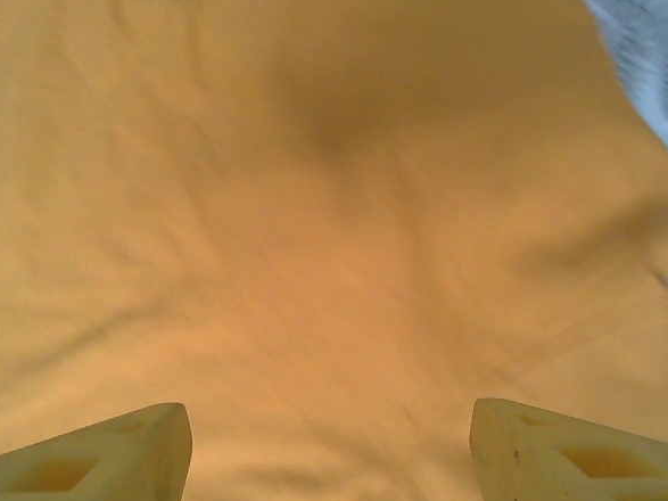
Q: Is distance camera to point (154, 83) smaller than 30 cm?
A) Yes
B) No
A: A)
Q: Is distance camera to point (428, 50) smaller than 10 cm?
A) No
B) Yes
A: A)
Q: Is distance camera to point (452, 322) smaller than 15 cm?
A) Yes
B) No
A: B)
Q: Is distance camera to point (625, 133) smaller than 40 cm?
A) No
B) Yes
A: B)
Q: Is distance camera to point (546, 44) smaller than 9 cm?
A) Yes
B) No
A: B)
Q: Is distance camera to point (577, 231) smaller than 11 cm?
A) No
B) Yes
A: A)
